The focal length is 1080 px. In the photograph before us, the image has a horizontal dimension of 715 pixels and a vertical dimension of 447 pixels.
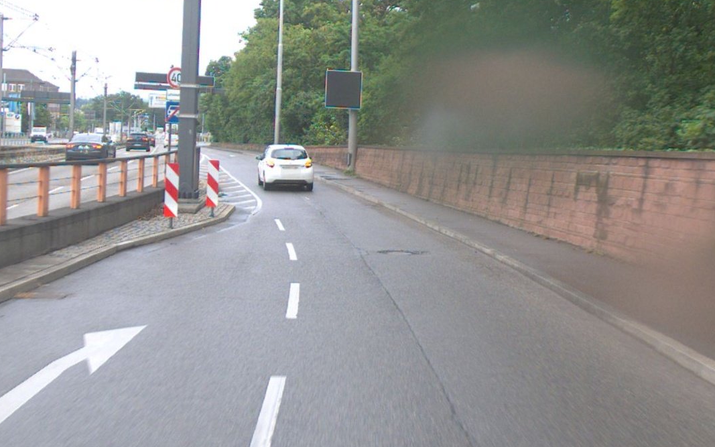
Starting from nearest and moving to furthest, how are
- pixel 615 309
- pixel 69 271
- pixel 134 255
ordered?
pixel 615 309, pixel 69 271, pixel 134 255

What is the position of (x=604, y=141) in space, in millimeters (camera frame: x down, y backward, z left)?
(-1597, -21904, -5050)

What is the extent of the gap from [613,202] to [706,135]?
1.90m

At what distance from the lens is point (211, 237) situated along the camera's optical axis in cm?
2131

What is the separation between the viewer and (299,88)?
79673mm

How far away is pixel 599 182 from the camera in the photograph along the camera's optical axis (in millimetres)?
18201

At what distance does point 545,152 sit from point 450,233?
263 centimetres

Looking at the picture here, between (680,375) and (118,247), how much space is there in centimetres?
1136

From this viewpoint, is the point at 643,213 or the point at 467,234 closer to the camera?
the point at 643,213

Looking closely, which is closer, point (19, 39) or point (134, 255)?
point (134, 255)

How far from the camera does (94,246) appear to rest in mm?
18211

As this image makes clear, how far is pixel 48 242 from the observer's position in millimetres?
15525

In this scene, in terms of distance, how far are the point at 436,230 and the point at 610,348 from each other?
1325 cm

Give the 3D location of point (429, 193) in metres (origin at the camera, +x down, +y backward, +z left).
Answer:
(-0.84, -31.65, -2.11)

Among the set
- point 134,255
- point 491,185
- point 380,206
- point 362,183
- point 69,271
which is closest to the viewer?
point 69,271

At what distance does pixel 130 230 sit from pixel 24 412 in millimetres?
13836

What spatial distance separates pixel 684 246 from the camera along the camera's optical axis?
14463 mm

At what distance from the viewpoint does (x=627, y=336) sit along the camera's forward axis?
1049 cm

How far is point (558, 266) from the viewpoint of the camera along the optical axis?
16871 millimetres

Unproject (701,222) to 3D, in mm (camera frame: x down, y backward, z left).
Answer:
(-5, -13984, -4486)

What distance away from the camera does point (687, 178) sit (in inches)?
575

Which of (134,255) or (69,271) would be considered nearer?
(69,271)

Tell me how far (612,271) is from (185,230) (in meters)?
9.13
